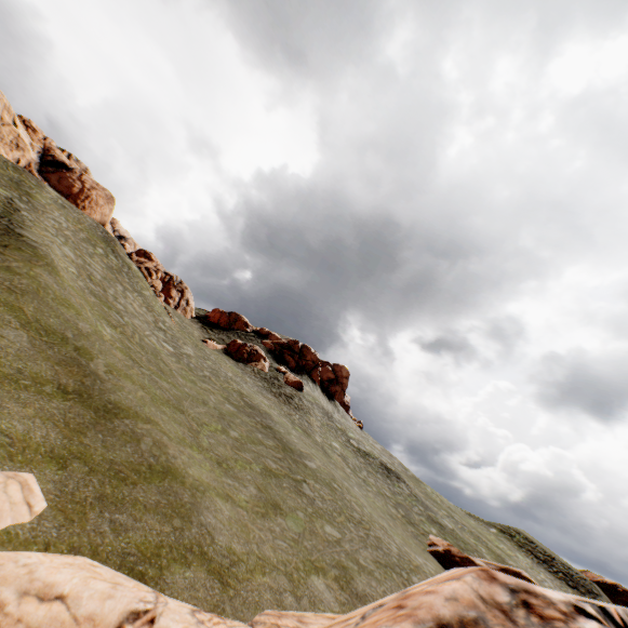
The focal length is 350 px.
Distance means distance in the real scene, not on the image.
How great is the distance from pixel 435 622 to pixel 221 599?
18.2ft

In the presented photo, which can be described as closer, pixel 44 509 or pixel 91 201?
pixel 44 509

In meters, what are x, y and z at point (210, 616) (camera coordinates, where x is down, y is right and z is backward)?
(6.87, -2.36, -7.54)

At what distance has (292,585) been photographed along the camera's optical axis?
435 inches

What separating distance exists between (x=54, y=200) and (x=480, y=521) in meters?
77.0

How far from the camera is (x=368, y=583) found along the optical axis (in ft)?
46.3

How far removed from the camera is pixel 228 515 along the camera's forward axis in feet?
39.8

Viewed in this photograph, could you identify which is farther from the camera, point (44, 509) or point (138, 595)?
point (44, 509)

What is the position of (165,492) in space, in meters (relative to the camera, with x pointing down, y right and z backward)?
(5.72, -4.74, -10.72)

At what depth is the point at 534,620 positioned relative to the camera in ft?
19.1

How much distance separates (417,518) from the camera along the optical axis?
33.1m

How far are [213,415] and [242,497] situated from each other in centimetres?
794

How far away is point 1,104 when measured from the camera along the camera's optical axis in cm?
4060

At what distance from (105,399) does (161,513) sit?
18.0 ft

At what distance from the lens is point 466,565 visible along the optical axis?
26377 mm

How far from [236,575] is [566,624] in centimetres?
792

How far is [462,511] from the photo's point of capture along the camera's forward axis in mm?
57112

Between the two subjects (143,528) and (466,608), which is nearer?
(466,608)

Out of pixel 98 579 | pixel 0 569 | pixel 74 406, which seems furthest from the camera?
pixel 74 406

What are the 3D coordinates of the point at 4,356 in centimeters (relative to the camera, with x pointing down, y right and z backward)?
(142, -1016, -1103)

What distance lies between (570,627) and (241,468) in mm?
13974

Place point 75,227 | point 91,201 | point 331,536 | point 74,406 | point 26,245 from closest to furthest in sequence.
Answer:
point 74,406, point 331,536, point 26,245, point 75,227, point 91,201

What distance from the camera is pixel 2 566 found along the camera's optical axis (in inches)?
230
